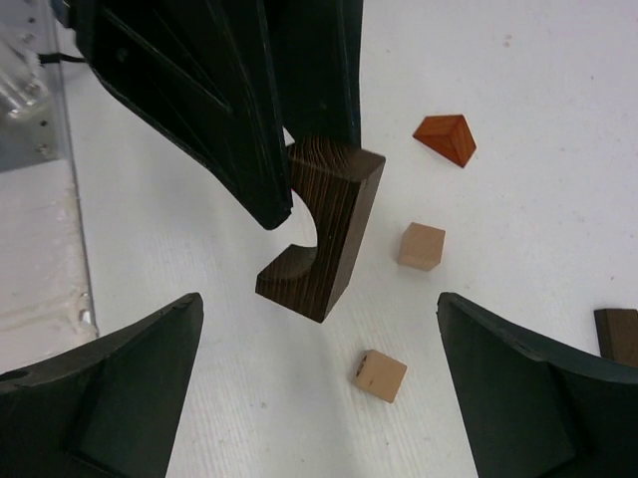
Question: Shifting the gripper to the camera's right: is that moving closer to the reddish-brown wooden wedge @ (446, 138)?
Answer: yes

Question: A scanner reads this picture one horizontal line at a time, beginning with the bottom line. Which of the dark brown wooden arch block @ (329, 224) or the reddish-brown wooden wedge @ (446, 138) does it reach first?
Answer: the dark brown wooden arch block

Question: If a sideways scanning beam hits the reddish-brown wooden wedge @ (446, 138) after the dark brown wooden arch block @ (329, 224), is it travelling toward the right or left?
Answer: right

